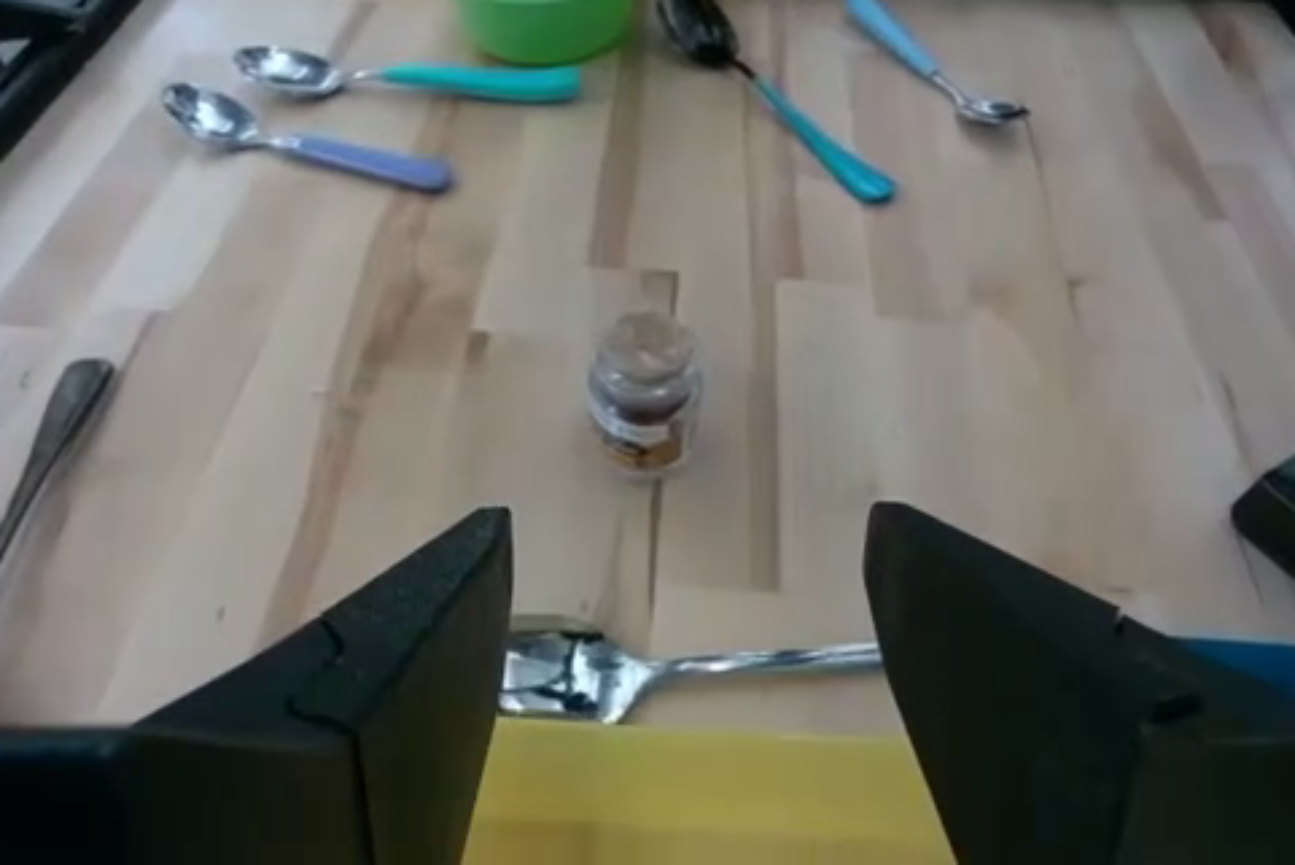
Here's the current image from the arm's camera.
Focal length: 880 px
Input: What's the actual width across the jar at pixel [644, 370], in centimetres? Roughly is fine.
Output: around 4 centimetres
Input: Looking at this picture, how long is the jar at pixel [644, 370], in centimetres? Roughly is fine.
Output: around 6 centimetres
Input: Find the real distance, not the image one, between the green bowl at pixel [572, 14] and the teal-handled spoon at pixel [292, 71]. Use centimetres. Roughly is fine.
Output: around 16 centimetres
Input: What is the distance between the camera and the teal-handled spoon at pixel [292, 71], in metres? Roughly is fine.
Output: around 0.48 metres
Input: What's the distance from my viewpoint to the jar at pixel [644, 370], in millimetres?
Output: around 291 millimetres
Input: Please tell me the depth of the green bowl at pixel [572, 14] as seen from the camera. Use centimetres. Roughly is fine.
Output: around 48 centimetres
